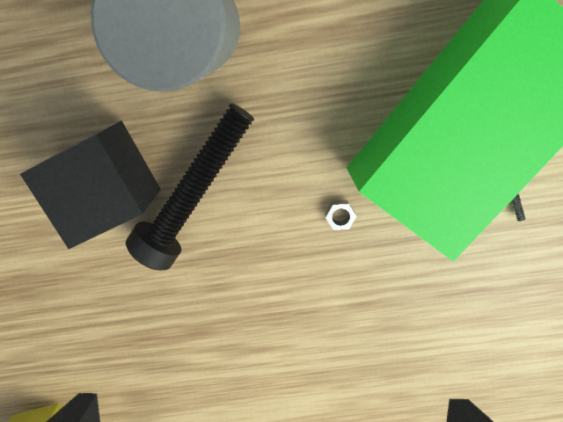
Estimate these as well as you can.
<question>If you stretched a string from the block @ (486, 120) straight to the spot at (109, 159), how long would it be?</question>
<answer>~113 mm.</answer>
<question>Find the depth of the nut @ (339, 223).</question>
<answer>~195 mm.</answer>
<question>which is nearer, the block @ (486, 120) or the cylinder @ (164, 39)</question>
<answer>The cylinder.</answer>
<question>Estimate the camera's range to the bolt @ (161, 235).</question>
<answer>~184 mm.</answer>
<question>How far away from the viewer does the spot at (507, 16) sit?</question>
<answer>~147 mm.</answer>
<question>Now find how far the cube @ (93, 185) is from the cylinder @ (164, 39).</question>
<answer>~60 mm.</answer>
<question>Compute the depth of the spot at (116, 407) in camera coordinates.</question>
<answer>~224 mm.</answer>
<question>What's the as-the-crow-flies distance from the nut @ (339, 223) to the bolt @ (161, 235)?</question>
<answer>~65 mm.</answer>
